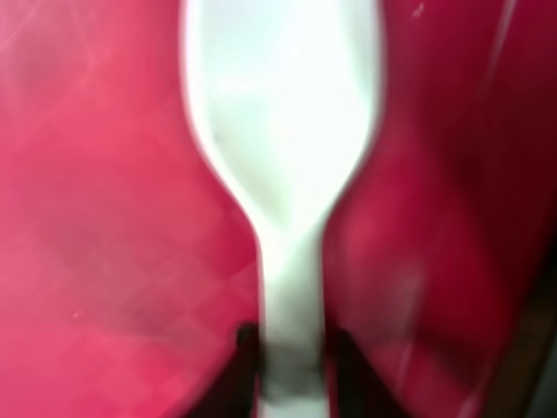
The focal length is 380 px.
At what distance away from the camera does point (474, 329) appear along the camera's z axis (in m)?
0.094

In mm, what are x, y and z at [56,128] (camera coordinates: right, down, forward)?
(-44, -16, 77)

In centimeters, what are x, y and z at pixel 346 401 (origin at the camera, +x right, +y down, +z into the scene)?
(1.2, 3.3, 6.4)

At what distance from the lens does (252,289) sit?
9.1 cm

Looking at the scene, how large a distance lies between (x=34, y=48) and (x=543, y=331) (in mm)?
132

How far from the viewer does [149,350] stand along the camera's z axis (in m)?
0.098

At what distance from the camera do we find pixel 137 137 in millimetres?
77

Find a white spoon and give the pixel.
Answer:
(283,128)

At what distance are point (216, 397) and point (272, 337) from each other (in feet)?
0.093

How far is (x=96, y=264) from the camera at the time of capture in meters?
0.089

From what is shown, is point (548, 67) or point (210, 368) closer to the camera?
point (548, 67)

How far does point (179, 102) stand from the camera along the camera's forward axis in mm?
74

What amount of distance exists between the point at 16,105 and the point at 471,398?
5.17 inches

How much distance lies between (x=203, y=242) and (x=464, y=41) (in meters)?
0.068

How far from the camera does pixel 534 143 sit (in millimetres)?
78

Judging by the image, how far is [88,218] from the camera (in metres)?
0.084

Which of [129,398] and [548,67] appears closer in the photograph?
[548,67]
